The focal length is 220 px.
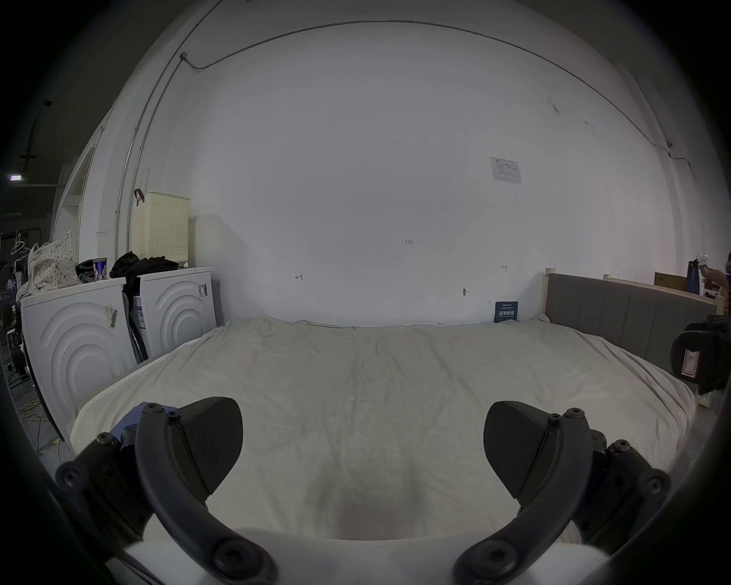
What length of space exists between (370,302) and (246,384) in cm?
82.2

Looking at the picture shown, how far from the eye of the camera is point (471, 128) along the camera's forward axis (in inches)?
40.49

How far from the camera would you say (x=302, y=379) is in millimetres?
592

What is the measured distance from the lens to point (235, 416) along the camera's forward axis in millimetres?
74

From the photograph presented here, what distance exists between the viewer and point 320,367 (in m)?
0.672

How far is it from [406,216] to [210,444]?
4.058ft

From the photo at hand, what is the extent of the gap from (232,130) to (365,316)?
1675 mm

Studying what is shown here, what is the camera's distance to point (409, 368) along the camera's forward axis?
2.175 ft

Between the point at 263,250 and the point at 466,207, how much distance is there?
1256 millimetres

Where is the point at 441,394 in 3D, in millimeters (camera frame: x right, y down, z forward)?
(201, 266, 512)

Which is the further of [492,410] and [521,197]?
[521,197]

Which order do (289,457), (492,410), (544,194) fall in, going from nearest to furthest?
1. (492,410)
2. (289,457)
3. (544,194)

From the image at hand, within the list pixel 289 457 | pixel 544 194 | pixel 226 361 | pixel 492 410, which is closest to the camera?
pixel 492 410

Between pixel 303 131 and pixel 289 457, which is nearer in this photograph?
pixel 289 457

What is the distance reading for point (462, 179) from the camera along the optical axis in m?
1.096

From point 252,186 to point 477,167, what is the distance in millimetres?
1420

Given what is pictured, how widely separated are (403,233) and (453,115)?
912mm

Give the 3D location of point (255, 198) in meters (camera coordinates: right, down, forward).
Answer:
(-0.705, -0.608, 1.187)

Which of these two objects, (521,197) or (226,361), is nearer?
(226,361)

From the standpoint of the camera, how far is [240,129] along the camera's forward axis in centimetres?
109.9

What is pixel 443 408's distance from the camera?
454 mm

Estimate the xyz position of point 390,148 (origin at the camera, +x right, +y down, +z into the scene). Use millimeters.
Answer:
(147, -856, 1093)

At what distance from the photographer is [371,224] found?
1.172 meters
